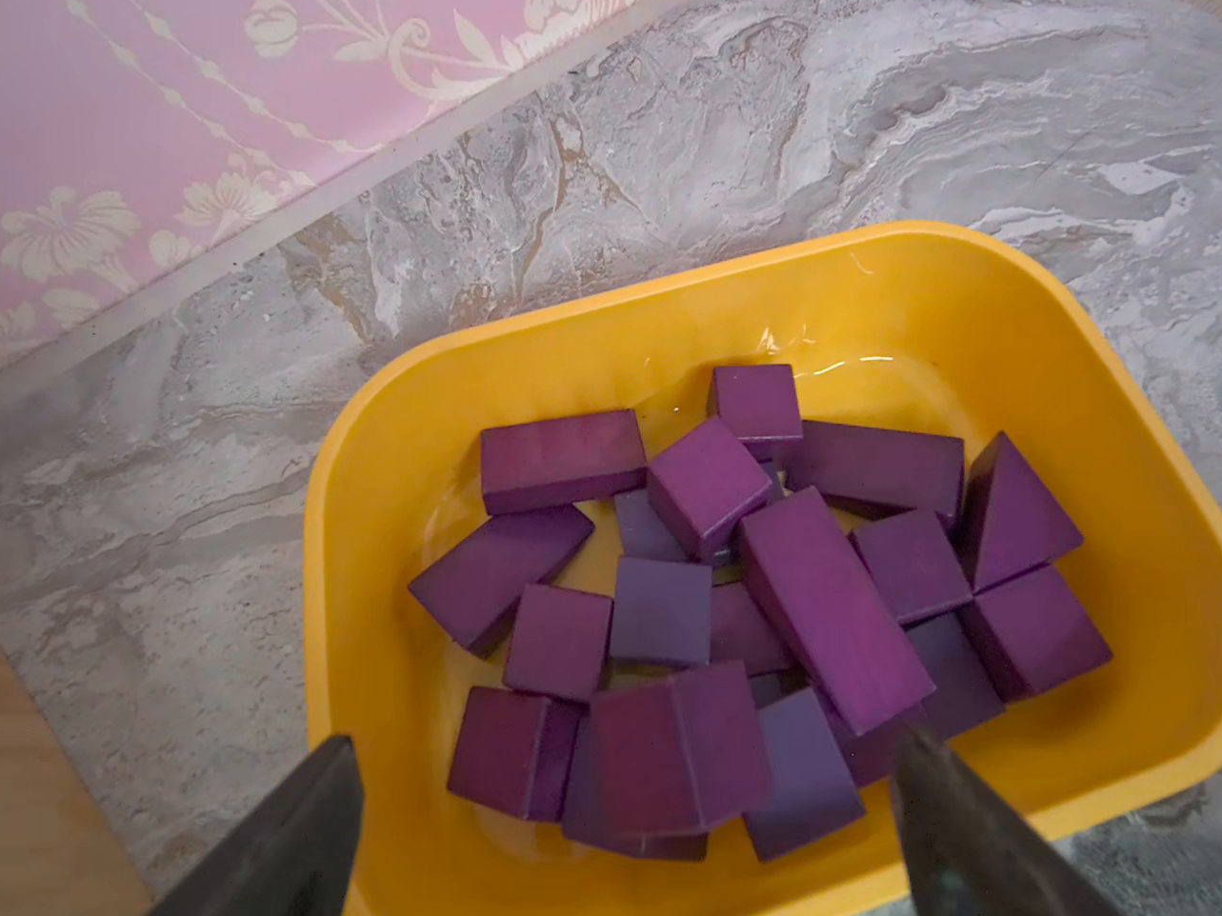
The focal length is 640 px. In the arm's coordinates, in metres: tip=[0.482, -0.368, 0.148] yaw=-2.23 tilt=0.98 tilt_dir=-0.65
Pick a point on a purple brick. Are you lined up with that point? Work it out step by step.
Purple brick: at (804, 575)
Spot straight below the gripper: (632, 769)
Offset right in the picture ~ 0.052 m
Offset up in the picture ~ 0.048 m
Picture right, in the arm's axes = (cos(yaw), sin(yaw)) = (cos(-2.23), sin(-2.23)) = (-0.612, -0.790)
Picture up, in the arm's axes = (-sin(yaw), cos(yaw)) = (0.790, -0.612)
Move = offset right * picture right + offset up * picture up = 0.052 * (-0.612, -0.790) + 0.048 * (0.790, -0.612) = (0.006, -0.070) m
New position = tip + move = (0.482, -0.368) + (0.006, -0.070) = (0.488, -0.438) m
Distance to move = sqrt(0.006**2 + (-0.070)**2) = 0.070 m
Lined up (within 0.02 m)? 0.070 >= 0.02, so no
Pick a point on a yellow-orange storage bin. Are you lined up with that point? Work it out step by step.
Yellow-orange storage bin: at (925, 328)
Spot straight below the gripper: (632, 769)
Offset right in the picture ~ 0.115 m
Offset up in the picture ~ 0.142 m
Picture right, in the arm's axes = (cos(yaw), sin(yaw)) = (cos(-2.23), sin(-2.23)) = (-0.612, -0.790)
Picture up, in the arm's axes = (-sin(yaw), cos(yaw)) = (0.790, -0.612)
Move = offset right * picture right + offset up * picture up = 0.115 * (-0.612, -0.790) + 0.142 * (0.790, -0.612) = (0.042, -0.178) m
New position = tip + move = (0.482, -0.368) + (0.042, -0.178) = (0.524, -0.546) m
Distance to move = sqrt(0.042**2 + (-0.178)**2) = 0.183 m
Lined up (within 0.02 m)? 0.183 >= 0.02, so no
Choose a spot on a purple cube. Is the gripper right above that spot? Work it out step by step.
Purple cube: at (518, 551)
Spot straight below the gripper: (632, 769)
Offset right in the picture ~ -0.040 m
Offset up in the picture ~ 0.063 m
Picture right, in the arm's axes = (cos(yaw), sin(yaw)) = (cos(-2.23), sin(-2.23)) = (-0.612, -0.790)
Picture up, in the arm's axes = (-sin(yaw), cos(yaw)) = (0.790, -0.612)
Move = offset right * picture right + offset up * picture up = -0.040 * (-0.612, -0.790) + 0.063 * (0.790, -0.612) = (0.074, -0.007) m
New position = tip + move = (0.482, -0.368) + (0.074, -0.007) = (0.556, -0.375) m
Distance to move = sqrt(0.074**2 + (-0.007)**2) = 0.074 m
Lined up (within 0.02 m)? 0.074 >= 0.02, so no
